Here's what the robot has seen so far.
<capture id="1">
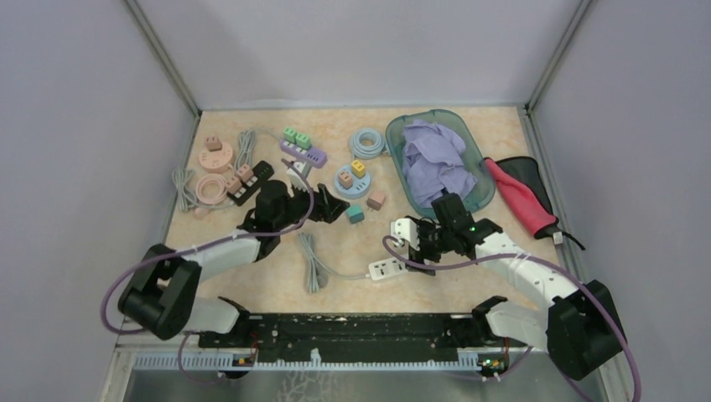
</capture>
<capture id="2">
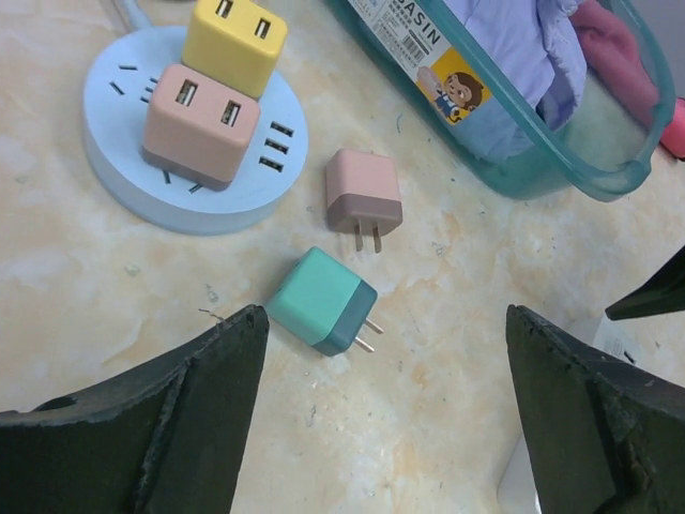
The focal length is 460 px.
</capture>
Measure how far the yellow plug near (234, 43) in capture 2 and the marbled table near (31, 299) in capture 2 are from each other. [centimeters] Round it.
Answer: 14 centimeters.
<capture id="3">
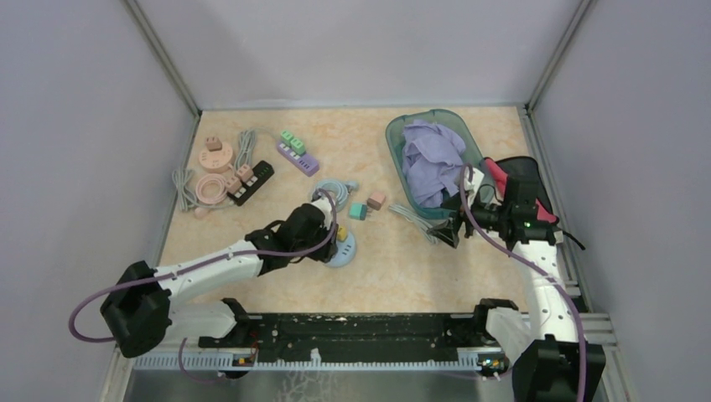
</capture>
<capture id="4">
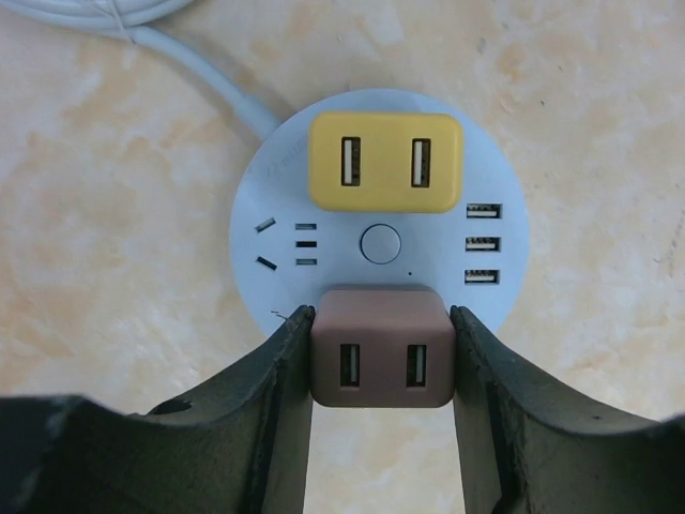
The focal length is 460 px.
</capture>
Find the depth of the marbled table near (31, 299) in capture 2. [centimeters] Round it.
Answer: 21 centimeters.
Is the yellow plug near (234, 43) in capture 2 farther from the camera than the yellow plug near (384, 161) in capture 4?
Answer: Yep.
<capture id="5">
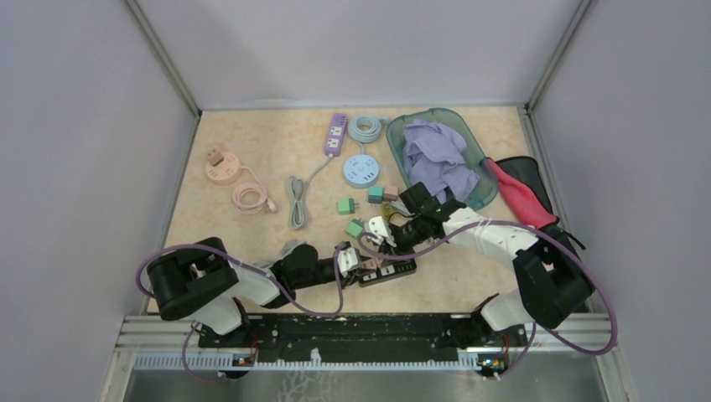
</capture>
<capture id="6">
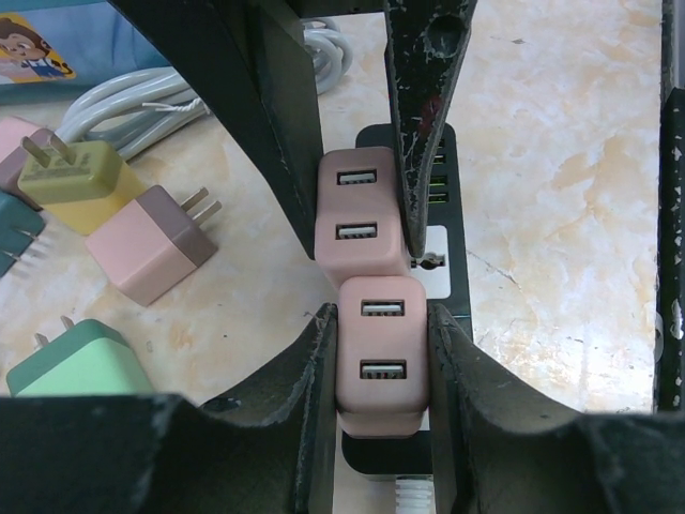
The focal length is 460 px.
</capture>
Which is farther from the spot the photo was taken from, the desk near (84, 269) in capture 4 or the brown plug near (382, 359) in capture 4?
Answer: The desk.
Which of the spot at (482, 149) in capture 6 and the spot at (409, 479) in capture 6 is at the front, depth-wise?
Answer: The spot at (409, 479) in capture 6.
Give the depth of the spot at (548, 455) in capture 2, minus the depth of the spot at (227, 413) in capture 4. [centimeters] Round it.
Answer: 4 centimeters.
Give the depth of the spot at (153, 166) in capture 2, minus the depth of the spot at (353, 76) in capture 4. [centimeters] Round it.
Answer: 3 centimeters.
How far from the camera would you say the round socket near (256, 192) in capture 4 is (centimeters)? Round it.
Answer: 16 centimeters.
